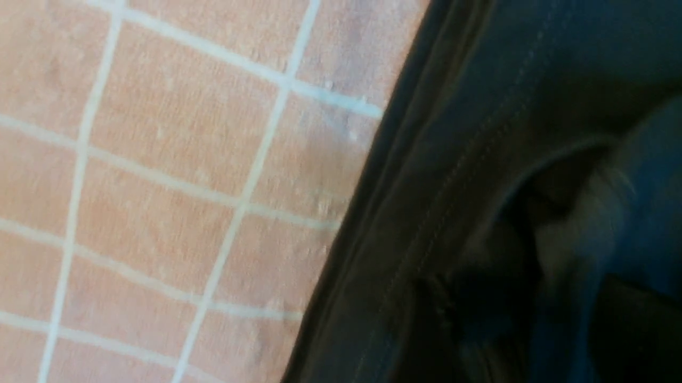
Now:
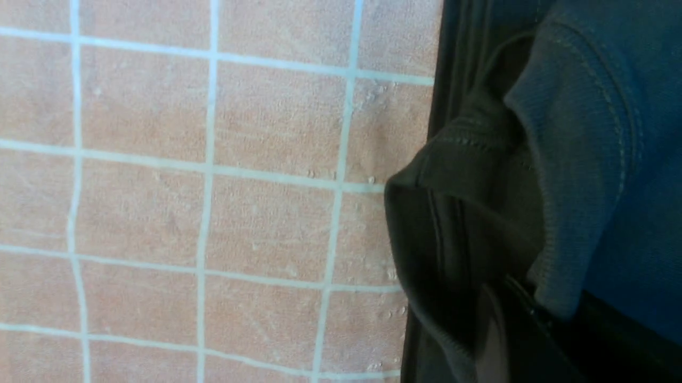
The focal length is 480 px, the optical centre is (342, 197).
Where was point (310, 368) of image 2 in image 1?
[201, 292]
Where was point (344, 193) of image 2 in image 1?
[291, 93]
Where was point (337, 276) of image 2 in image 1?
[258, 195]
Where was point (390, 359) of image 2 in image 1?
[295, 300]
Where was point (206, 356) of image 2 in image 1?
[75, 254]
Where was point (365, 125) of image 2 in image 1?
[339, 10]
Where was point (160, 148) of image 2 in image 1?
out of view
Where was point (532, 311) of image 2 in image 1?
on the gripper
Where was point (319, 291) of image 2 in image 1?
[232, 209]
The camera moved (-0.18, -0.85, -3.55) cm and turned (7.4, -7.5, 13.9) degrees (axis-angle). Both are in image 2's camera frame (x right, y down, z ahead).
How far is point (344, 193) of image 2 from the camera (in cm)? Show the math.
In image 1: (291, 93)
Lens distortion: small
Corrected for the turn = (291, 93) rotated by (-7.4, 7.5, -13.9) degrees = (338, 164)
Shift in y = 164 - 193 = -29 px
Pixels from centre = 164 - 197 = -33 px
Depth = (focal length * move down - pixels from centre * move ahead) / shift = (480 * (-0.85) - (-33) * (-3.55)) / (-29) = (-408 - 117.15) / (-29) = -525.15 / (-29) = 18.1 cm
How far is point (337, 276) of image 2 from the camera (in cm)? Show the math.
In image 1: (258, 195)
Lens distortion: small
Corrected for the turn = (258, 195) rotated by (-7.4, 7.5, -13.9) degrees = (330, 269)
Shift in x = 330 - 337 = -7 px, too small to triangulate
Depth: about 18.9 cm
